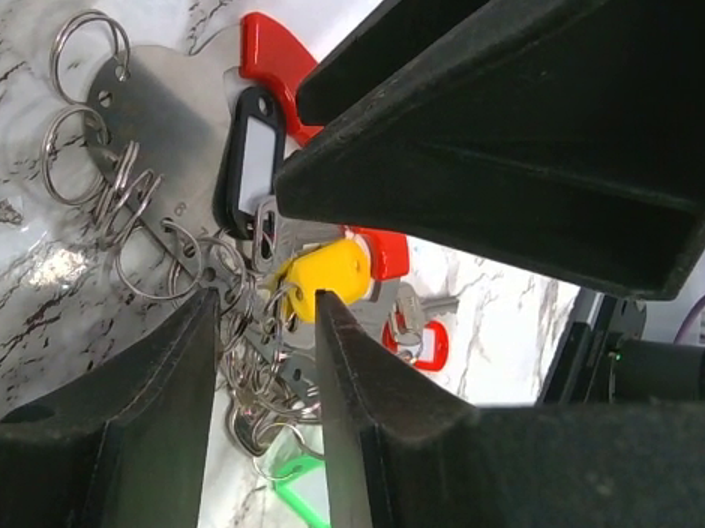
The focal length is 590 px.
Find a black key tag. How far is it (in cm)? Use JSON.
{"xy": [258, 135], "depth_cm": 18.3}
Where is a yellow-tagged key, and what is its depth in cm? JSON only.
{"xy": [338, 267], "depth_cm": 20.5}
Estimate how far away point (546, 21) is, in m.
0.083
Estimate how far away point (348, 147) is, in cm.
11.6
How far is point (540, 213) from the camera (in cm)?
11.7
